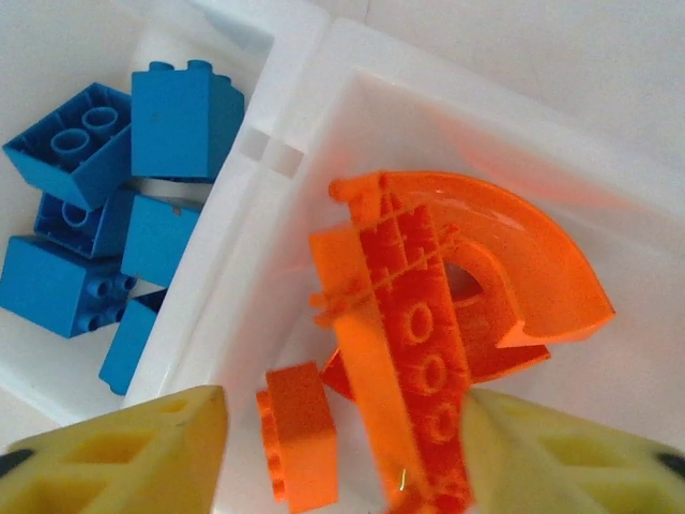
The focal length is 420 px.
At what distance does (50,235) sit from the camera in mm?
176

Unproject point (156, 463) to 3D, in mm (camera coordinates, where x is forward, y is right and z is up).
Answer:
(62, -27, -31)

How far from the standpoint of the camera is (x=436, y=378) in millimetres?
111

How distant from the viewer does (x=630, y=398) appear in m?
0.161

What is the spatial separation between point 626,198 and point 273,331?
0.113 m

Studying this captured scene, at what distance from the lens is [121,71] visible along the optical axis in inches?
7.29

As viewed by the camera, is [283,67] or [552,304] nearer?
[283,67]

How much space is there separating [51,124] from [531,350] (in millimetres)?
200

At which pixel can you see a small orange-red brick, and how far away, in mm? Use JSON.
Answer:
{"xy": [300, 434], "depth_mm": 141}

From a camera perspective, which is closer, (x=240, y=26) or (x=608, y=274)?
(x=240, y=26)

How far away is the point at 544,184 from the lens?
113 mm

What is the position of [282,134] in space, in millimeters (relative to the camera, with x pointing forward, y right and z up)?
(100, -14, 29)

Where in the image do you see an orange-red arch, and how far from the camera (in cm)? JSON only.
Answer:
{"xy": [523, 268], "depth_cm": 13.5}

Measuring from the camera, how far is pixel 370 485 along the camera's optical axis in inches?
7.30

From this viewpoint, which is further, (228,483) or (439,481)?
(228,483)

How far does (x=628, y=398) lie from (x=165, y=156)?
0.199m

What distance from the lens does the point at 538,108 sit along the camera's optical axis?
89 millimetres

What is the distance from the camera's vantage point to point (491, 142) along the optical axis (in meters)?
0.099

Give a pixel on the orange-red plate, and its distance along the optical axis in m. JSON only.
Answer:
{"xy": [396, 343], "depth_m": 0.112}

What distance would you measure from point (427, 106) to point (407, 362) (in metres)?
0.064
